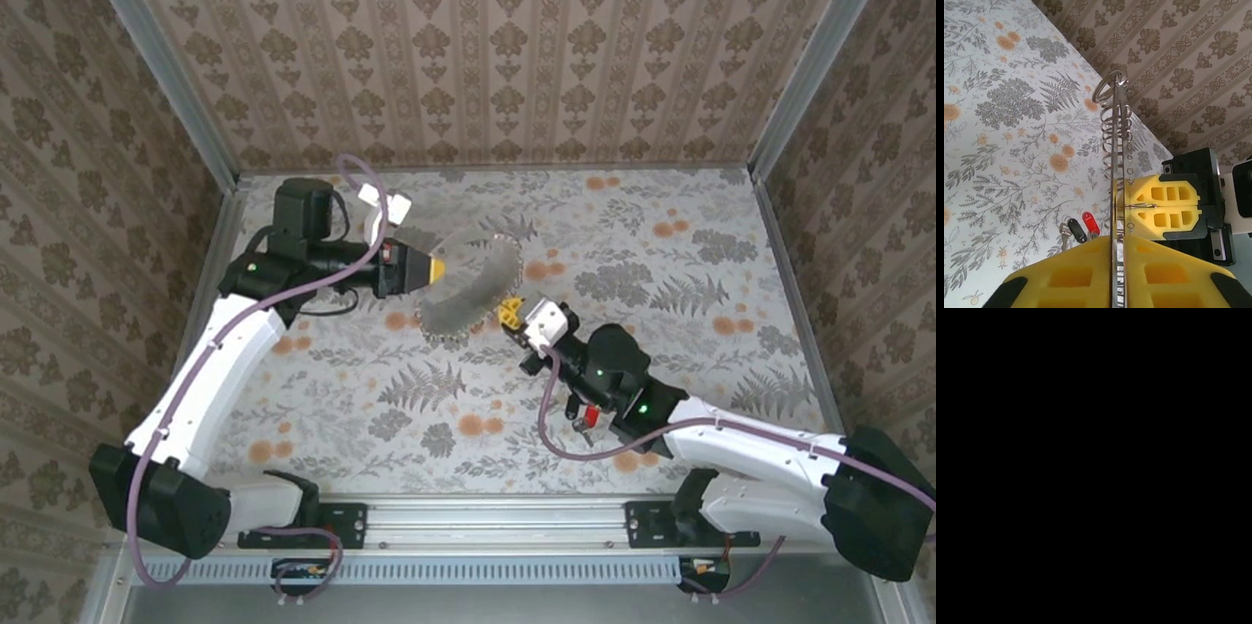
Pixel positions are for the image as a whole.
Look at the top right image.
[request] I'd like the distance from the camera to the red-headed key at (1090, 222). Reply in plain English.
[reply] I'd say 48 centimeters.
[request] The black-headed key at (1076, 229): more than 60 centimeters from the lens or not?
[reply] no
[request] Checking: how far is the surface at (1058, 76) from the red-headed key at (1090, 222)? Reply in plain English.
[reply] Somewhere around 37 centimeters.
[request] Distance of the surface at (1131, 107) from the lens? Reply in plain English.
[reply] The depth is 83 centimeters.
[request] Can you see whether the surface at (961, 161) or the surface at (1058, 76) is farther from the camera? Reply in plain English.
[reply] That's the surface at (1058, 76).
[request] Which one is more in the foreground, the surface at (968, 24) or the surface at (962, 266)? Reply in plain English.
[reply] The surface at (962, 266) is nearer the lens.
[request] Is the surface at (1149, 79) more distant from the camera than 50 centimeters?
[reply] yes
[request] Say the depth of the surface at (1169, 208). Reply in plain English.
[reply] 20 centimeters or so.
